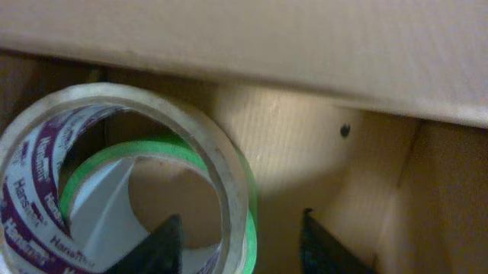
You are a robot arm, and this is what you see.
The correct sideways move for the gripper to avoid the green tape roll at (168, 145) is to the right.
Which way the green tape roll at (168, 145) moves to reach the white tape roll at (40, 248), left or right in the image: left.
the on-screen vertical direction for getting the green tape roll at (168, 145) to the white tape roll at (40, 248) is down
